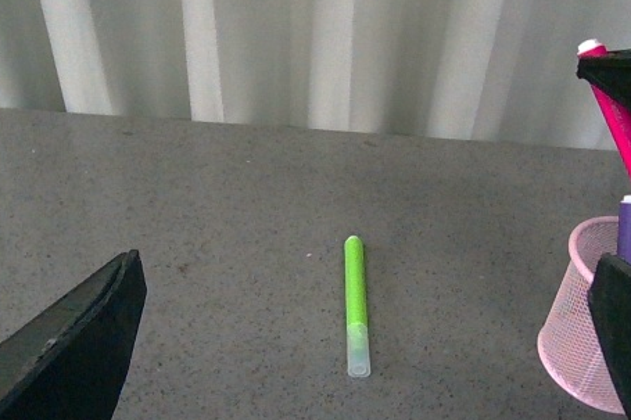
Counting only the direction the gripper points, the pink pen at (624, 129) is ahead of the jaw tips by 20 centimeters.
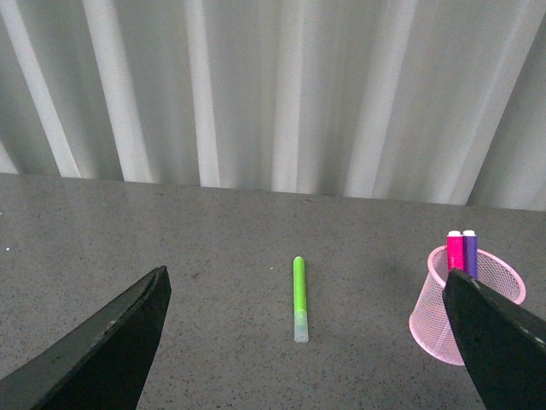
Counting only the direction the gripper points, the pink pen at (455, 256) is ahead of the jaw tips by 19 centimeters.
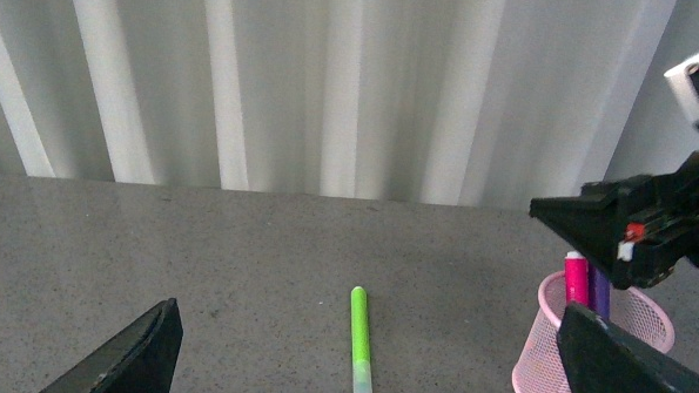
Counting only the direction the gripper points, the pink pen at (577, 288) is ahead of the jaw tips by 18 centimeters.
